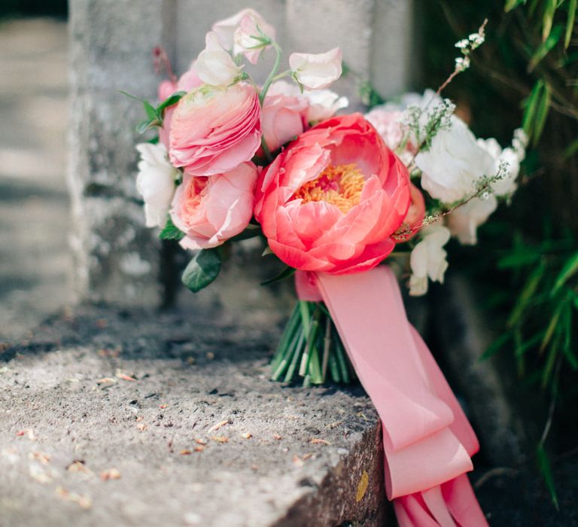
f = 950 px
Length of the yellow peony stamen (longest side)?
Roughly 5.8 cm.
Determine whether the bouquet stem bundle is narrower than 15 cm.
Yes.
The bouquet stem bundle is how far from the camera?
Roughly 80.7 cm.
